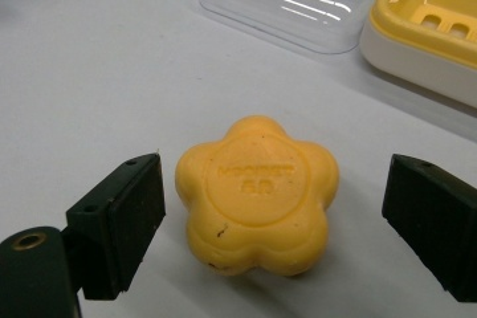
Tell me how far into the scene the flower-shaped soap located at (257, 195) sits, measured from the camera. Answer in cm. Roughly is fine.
10 cm
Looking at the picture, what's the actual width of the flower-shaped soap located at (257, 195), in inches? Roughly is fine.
2 in
